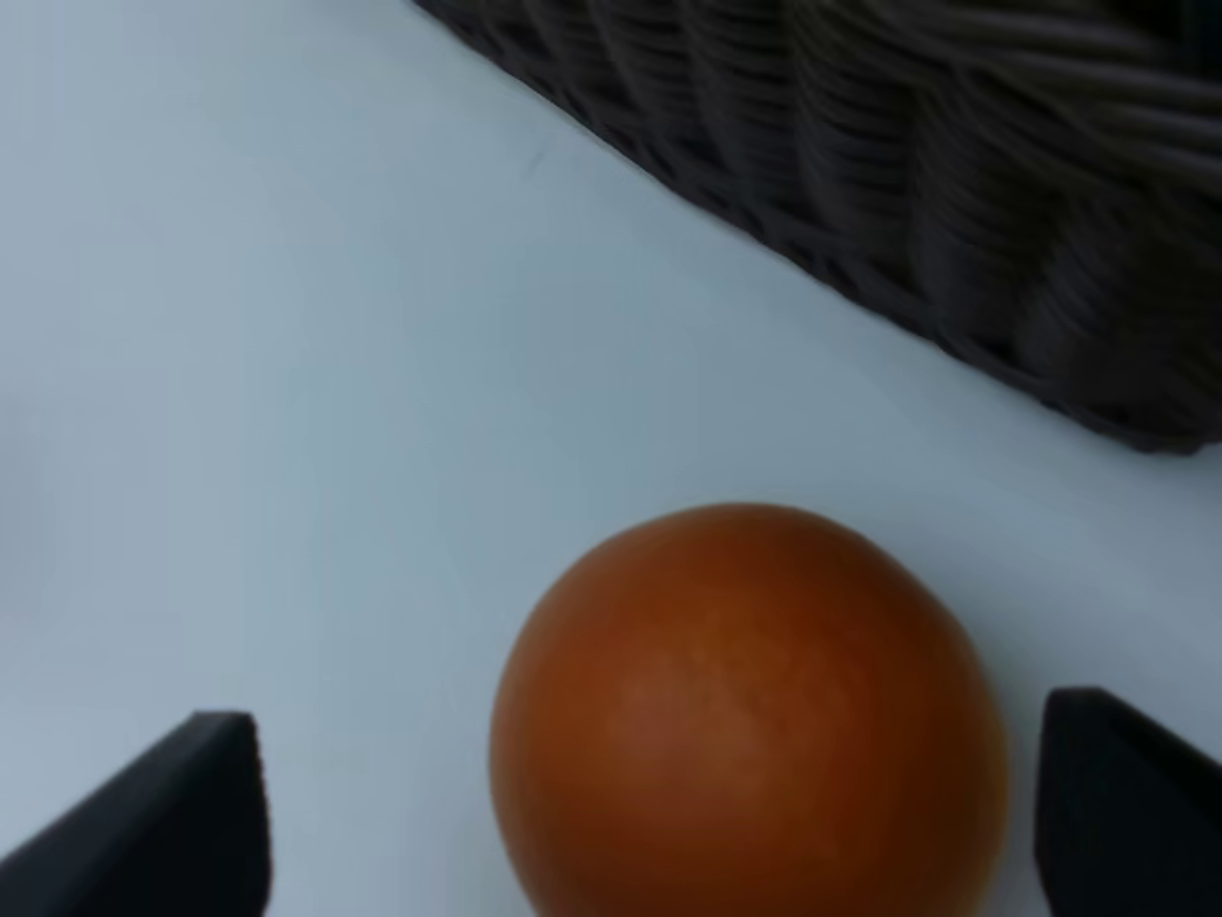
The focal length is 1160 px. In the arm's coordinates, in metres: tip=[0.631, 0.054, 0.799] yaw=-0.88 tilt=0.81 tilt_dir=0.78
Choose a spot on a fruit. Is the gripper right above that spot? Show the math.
Fruit: pixel (745, 709)
Where the gripper would land: (642, 768)
Error right in the image: about 0.011 m
Error up in the image: about 0.006 m
Image right, in the arm's axes = (cos(yaw), sin(yaw)) = (cos(-0.88), sin(-0.88)) = (0.637, -0.771)
Image up, in the arm's axes = (-sin(yaw), cos(yaw)) = (0.771, 0.637)
Move = error right * image right + error up * image up = 0.011 * (0.637, -0.771) + 0.006 * (0.771, 0.637) = (0.012, -0.005) m
Target = tip + move = (0.631, 0.054) + (0.012, -0.005) = (0.643, 0.049) m
Length of the move = sqrt(0.012^2 + (-0.005)^2) = 0.013 m
Lined up (within 0.02 m)? 0.013 < 0.02, so yes
